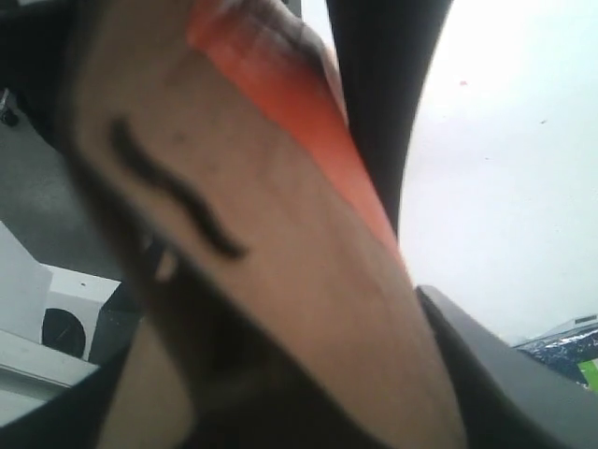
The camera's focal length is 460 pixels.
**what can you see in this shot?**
a blurry brown and red-orange packet-like thing, dark gripper parts, a white surface, and a bit of something dark and green at the right edge.

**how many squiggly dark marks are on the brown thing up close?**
just one

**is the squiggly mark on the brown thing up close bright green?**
no, the mark on the brown thing is black.

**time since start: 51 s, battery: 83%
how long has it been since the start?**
51 s

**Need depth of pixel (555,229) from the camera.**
Maybe 355 millimetres.

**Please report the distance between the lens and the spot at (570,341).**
Roughly 307 millimetres.

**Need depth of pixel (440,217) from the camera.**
Estimated at 386 millimetres.

